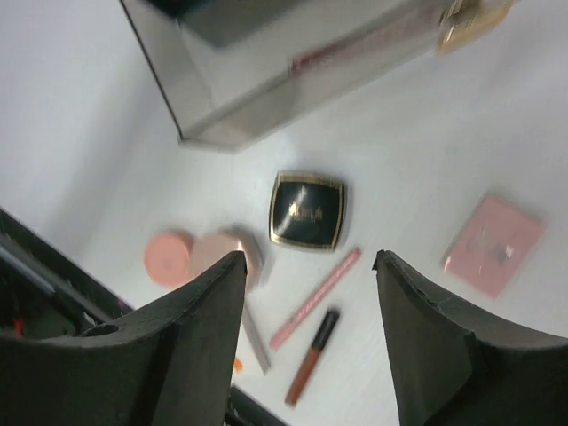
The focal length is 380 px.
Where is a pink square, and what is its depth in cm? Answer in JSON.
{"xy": [500, 235], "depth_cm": 32.2}
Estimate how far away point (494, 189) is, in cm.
32.1
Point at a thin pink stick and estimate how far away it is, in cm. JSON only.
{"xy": [353, 256], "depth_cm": 34.9}
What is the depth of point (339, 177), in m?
0.348
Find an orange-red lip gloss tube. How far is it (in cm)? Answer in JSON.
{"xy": [333, 314], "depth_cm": 35.2}
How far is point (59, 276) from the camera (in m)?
0.431
